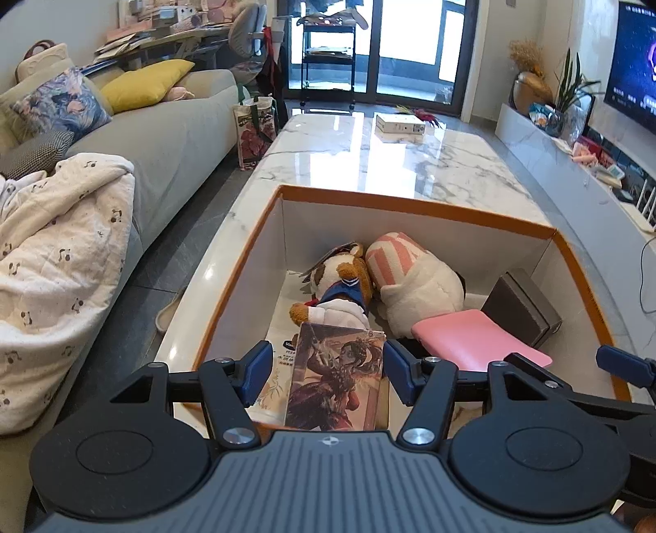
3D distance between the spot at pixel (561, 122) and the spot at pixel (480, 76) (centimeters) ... 100
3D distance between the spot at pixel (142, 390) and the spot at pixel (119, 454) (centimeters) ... 4
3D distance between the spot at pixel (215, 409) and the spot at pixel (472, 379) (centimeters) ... 8
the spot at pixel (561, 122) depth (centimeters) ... 140
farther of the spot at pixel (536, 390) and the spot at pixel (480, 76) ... spot at pixel (480, 76)
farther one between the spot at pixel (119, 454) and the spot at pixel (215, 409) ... spot at pixel (215, 409)
